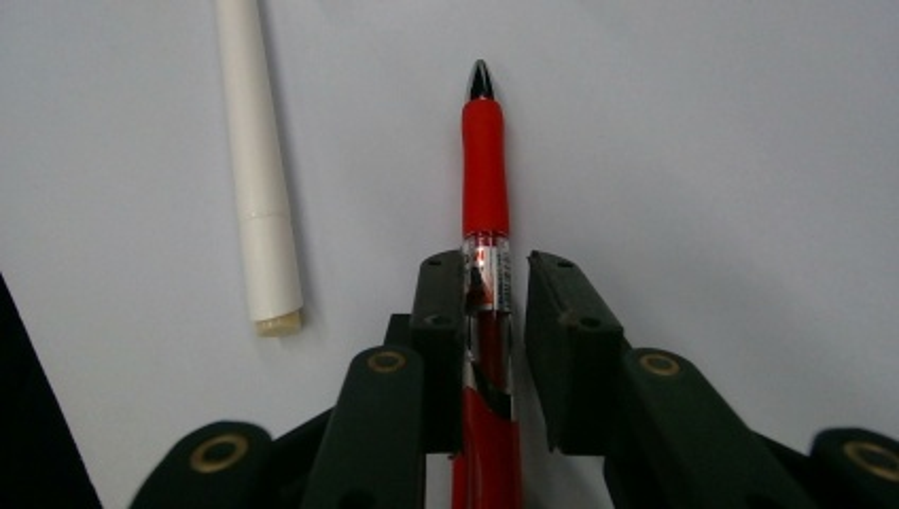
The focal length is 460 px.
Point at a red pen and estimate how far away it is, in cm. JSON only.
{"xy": [488, 461], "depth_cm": 8.6}
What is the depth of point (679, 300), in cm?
11.7
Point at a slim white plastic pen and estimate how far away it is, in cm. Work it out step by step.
Pixel: (259, 189)
Opposite edges: (233, 170), (281, 163)
Apparent size = sqrt((281 - 233)^2 + (170 - 163)^2) = 49 px
Physical size ≈ 1.3 cm
Distance = focal length * physical size / apparent size = 460 * 1.3 / 49 = 12.2 cm
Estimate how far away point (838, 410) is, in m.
0.11
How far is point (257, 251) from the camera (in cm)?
12.0
